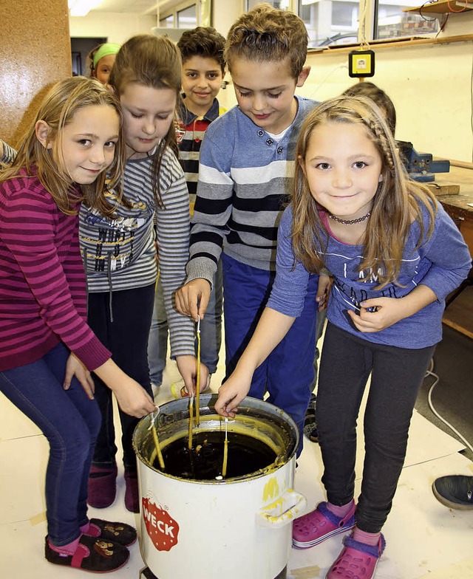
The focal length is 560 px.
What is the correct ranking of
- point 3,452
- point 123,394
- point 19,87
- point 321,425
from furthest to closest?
point 19,87 → point 3,452 → point 321,425 → point 123,394

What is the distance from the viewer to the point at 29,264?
1023 mm

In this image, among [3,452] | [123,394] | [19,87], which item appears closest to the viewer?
[123,394]

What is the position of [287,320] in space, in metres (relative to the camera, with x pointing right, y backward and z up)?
(0.11, -1.21, -0.07)

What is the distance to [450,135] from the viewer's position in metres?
3.26

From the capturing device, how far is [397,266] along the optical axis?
107 cm

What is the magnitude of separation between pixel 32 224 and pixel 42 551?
81 centimetres

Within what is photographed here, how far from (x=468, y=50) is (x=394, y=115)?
164 cm

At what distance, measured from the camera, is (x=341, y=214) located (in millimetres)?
1050

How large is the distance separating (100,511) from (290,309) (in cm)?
76

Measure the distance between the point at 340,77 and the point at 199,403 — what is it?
3817 mm

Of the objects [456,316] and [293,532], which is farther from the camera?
[456,316]

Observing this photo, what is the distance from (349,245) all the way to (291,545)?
672 mm

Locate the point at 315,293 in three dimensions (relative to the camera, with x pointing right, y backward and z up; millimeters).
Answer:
(201, -1418, -10)

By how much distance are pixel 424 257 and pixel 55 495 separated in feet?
2.98

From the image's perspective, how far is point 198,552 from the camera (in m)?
0.98

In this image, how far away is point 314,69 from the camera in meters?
4.83

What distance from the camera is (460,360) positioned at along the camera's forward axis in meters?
2.43

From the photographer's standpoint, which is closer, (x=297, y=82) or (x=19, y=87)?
(x=297, y=82)

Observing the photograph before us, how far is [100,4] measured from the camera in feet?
26.3

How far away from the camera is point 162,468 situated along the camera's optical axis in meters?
1.08

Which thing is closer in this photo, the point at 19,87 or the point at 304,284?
the point at 304,284

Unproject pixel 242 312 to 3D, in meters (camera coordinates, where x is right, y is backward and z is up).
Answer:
(0.01, -1.45, -0.06)
